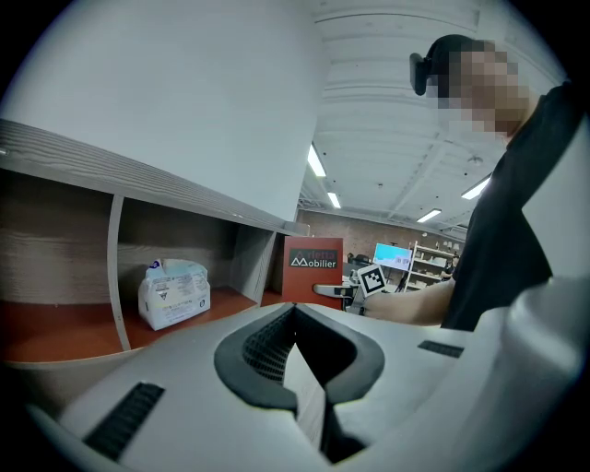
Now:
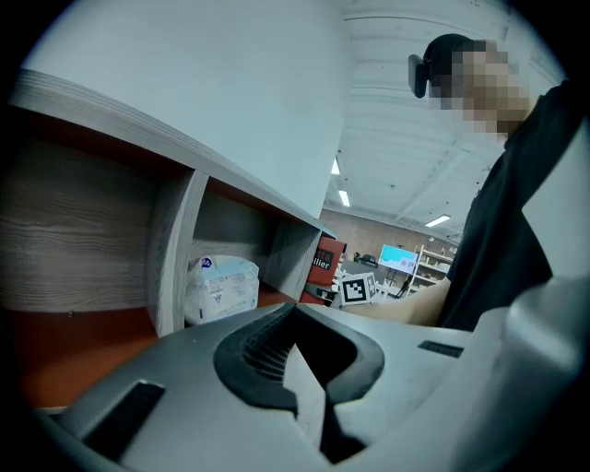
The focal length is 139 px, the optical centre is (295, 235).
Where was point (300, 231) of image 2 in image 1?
[255, 235]
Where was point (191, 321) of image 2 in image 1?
[142, 314]
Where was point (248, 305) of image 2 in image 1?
[196, 304]
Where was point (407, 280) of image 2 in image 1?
[404, 277]
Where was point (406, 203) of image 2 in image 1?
[395, 200]
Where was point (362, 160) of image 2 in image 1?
[348, 161]
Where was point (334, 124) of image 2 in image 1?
[302, 127]
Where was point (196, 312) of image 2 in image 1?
[144, 305]
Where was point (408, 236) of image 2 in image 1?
[401, 233]
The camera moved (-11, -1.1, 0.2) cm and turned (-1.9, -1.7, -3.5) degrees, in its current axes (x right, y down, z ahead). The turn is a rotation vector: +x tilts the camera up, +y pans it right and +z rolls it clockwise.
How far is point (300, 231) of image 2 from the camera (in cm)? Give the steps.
Same point in image 1: (255, 235)
Lens distortion: small
Without the rotation = (255, 235) rotated by (1.9, 1.7, 3.5) degrees = (260, 228)
Disparity in x = 260 − 300 = -40 px
Pixels from centre = 260 − 295 = -35 px
Depth = (focal length × move right − pixels from centre × move ahead) ÷ disparity = (139 × (-11) − (-35) × 0.2) ÷ (-40) = (-1529 − (-7)) ÷ (-40) = -1522 ÷ (-40) = 38.0 cm
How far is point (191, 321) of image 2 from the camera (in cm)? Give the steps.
Same point in image 1: (142, 314)
Lens distortion: too large to triangulate
Depth by eye ≈ 15.3 cm
